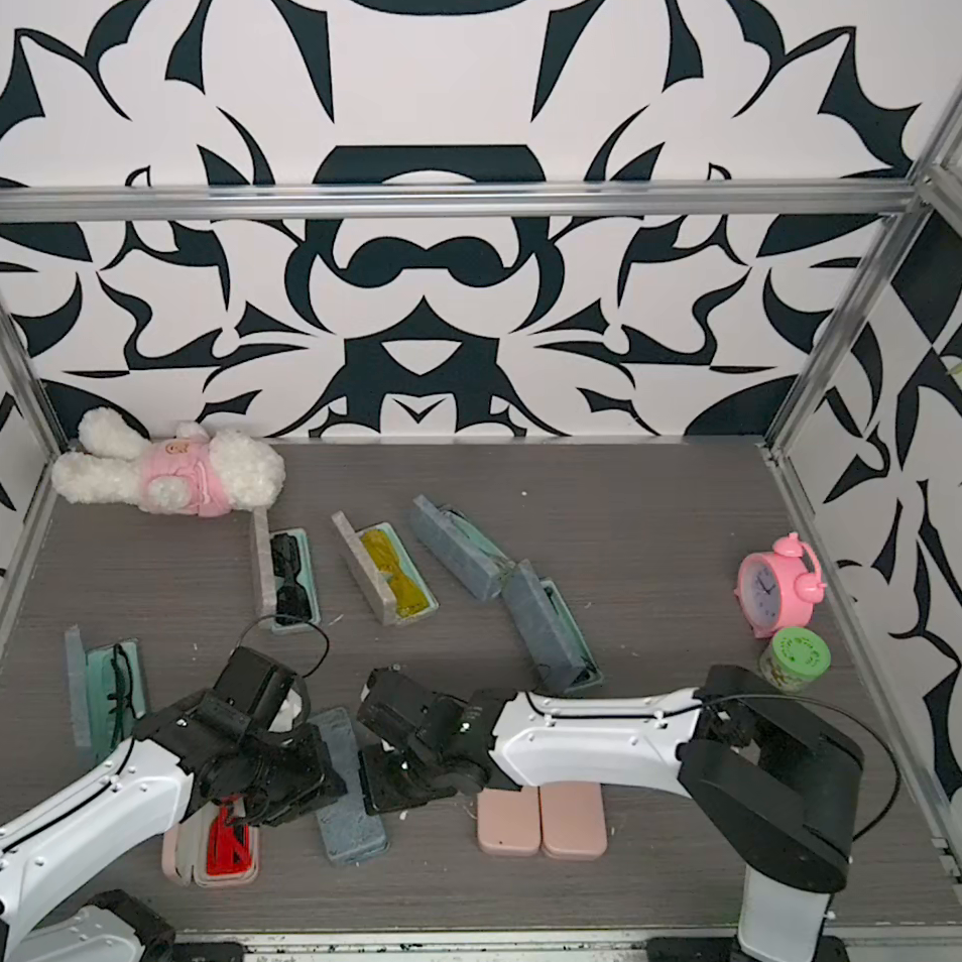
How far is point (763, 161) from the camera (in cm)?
92.9
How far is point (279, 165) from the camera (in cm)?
93.1
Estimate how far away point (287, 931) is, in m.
0.786
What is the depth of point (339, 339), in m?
1.131
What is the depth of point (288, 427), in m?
1.243
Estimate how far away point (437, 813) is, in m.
0.862
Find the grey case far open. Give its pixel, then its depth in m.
(485, 569), 0.981 m
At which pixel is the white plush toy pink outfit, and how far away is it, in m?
(209, 475), 1.069 m
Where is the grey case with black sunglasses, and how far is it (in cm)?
(286, 592), 103.0 cm
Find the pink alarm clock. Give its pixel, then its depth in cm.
(777, 589), 94.4 cm
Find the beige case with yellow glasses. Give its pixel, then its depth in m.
(388, 575), 1.050 m
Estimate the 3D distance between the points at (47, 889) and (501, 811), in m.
0.506
